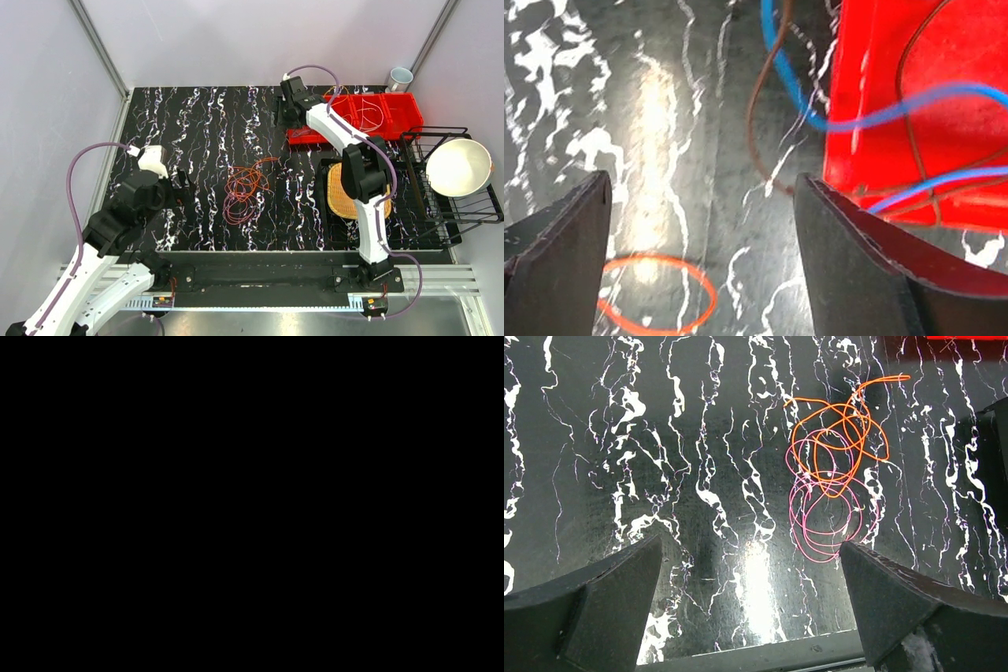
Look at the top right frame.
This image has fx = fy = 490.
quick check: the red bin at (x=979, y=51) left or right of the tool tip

To grasp the red bin at (x=979, y=51), the jaws have to slide right.

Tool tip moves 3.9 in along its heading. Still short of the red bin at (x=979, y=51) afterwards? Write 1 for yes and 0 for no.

0

